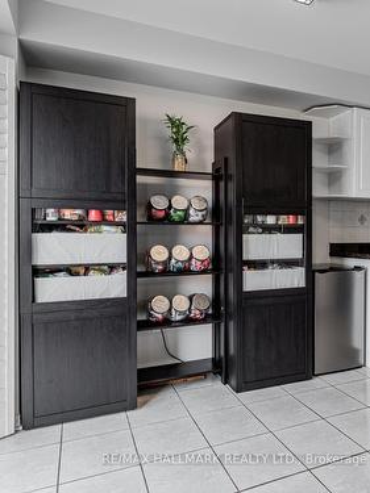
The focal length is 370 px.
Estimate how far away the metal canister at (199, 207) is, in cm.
277.0
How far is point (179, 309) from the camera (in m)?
2.72
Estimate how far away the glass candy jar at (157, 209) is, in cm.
267.6
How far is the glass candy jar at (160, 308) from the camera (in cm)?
268.4
